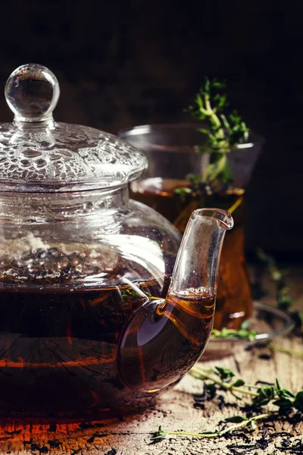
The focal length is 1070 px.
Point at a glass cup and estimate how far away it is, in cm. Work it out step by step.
Position in the image: (180, 207)
Endpoints: (163, 125), (250, 315)
Size in the image = sqrt((250 - 163)^2 + (315 - 125)^2) = 209 px
Actual size ≈ 9.6 cm
Distance from the camera = focal length * actual size / size in the image = 1070 * 9.6 / 209 = 49.1 cm
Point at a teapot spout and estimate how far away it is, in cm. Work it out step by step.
Position in the image: (179, 312)
Endpoints: (140, 390), (223, 210)
Size in the image = sqrt((223 - 140)^2 + (390 - 210)^2) = 198 px
Actual size ≈ 7.4 cm
Distance from the camera = focal length * actual size / size in the image = 1070 * 7.4 / 198 = 40.0 cm
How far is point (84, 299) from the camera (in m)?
0.40
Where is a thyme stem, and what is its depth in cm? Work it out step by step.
Position in the image: (224, 385)
Endpoints: (190, 370), (257, 396)
Size in the image = sqrt((257 - 190)^2 + (396 - 370)^2) = 72 px
Actual size ≈ 3.2 cm
Distance from the camera = focal length * actual size / size in the image = 1070 * 3.2 / 72 = 47.6 cm
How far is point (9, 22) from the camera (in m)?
0.63
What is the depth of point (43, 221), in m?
0.40
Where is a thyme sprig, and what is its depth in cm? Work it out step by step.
Position in the image: (216, 133)
Endpoints: (216, 79), (216, 186)
Size in the image = 186 - 79 = 107 px
Actual size ≈ 4.8 cm
Distance from the camera = focal length * actual size / size in the image = 1070 * 4.8 / 107 = 48.0 cm
